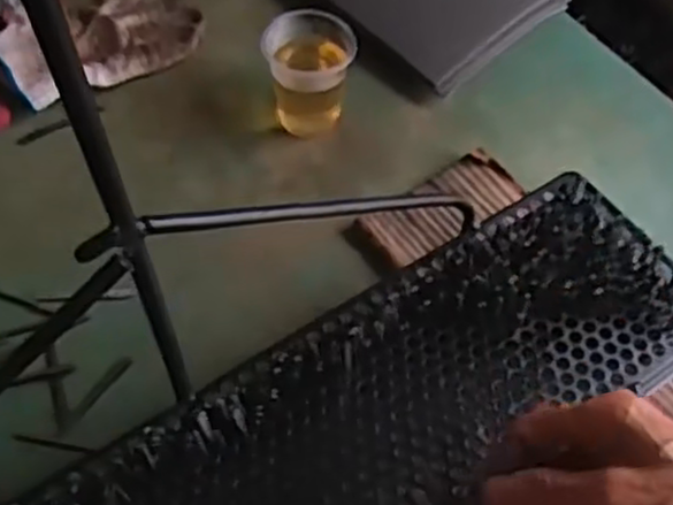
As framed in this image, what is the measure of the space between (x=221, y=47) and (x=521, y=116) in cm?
25.3

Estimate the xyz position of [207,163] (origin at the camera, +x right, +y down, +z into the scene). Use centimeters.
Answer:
(-9.8, -6.6, 64.8)

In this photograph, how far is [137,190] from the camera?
623 mm

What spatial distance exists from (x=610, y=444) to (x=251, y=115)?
1.386ft

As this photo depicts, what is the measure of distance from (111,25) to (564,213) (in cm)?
40.9

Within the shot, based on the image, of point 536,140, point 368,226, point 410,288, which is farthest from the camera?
point 536,140

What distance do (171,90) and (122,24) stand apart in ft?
0.254

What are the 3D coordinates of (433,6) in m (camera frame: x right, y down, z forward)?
(0.085, -0.212, 0.747)

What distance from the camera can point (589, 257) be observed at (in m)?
0.511

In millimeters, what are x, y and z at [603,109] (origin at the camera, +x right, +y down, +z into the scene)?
(221, -117, 695)

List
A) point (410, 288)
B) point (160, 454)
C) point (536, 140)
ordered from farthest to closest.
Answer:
point (536, 140) → point (410, 288) → point (160, 454)

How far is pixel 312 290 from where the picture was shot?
57.2 cm

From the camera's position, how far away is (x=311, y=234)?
0.608m

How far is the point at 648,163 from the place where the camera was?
65.8 cm

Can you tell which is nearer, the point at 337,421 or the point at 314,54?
the point at 337,421

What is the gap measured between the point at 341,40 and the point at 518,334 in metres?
0.272

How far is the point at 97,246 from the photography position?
0.330 m

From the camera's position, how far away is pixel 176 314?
1.869 ft

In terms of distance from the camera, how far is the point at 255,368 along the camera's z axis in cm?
47.7

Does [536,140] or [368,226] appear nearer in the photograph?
[368,226]

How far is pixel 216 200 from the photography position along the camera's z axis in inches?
24.61
